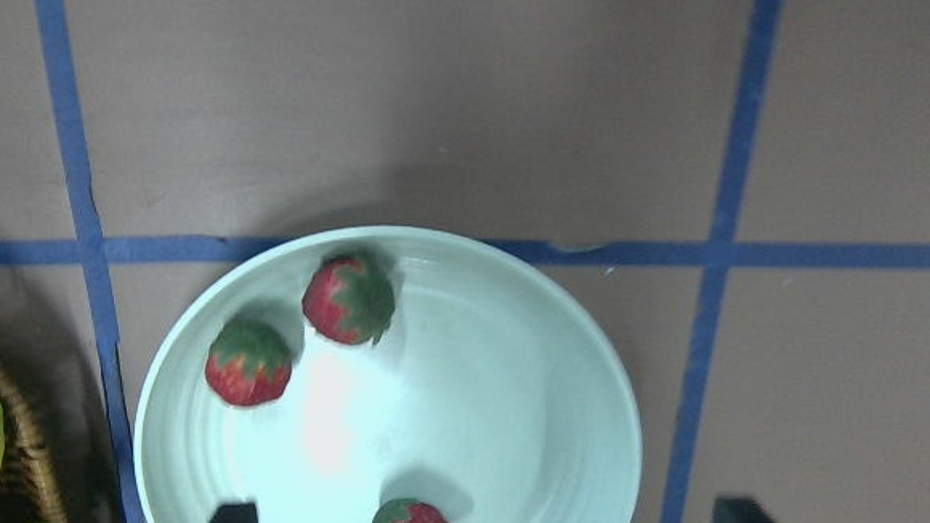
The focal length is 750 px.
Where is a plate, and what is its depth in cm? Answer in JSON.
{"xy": [489, 409], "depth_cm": 29.8}
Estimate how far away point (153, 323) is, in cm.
29.3
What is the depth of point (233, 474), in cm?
30.8
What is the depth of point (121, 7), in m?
0.250
